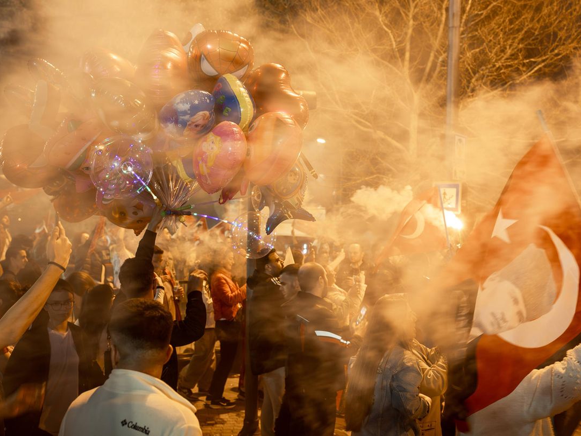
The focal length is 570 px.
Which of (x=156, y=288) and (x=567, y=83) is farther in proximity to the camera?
(x=567, y=83)

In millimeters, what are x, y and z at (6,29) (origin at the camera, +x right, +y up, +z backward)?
(-2637, 1750, -5115)

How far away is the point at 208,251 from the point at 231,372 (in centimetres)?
166

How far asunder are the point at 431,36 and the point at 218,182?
34.8ft

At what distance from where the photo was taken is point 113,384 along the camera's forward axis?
204 centimetres

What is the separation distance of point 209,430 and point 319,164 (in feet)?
37.7

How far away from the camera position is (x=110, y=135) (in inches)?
118

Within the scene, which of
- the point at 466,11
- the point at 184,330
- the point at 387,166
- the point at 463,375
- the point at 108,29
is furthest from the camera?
the point at 387,166

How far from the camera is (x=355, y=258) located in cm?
780

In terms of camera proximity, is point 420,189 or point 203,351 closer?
point 203,351

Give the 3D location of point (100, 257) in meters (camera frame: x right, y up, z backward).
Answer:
(-2.84, -0.58, -8.31)

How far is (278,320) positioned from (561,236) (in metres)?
2.72

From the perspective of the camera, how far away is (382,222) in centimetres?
1331

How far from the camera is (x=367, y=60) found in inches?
494

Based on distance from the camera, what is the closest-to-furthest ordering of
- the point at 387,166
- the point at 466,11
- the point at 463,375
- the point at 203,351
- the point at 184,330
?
the point at 463,375 < the point at 184,330 < the point at 203,351 < the point at 466,11 < the point at 387,166

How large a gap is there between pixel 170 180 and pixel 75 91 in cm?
72

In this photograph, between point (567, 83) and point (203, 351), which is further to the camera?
point (567, 83)

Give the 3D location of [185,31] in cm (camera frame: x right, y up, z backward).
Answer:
(-105, 187, -563)

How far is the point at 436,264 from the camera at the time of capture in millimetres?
6316

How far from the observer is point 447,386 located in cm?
321

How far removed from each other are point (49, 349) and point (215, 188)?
1.41 m

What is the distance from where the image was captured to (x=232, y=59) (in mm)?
3100

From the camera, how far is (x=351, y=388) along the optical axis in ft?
10.3
